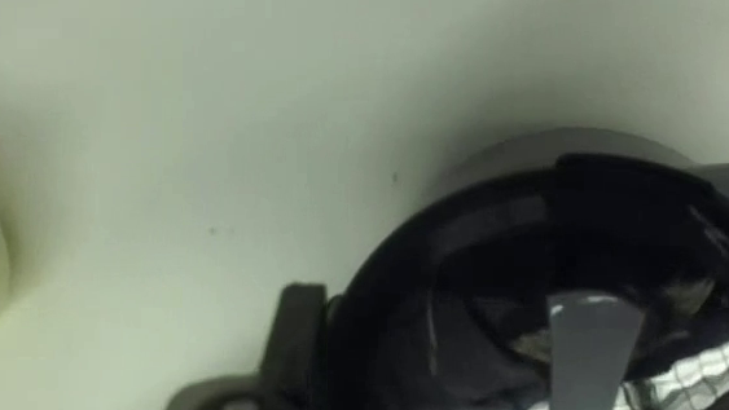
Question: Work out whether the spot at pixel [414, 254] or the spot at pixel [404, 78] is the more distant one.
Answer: the spot at pixel [404, 78]

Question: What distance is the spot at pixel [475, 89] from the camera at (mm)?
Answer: 269mm

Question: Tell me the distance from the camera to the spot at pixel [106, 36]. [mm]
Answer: 283mm

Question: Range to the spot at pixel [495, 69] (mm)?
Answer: 267mm

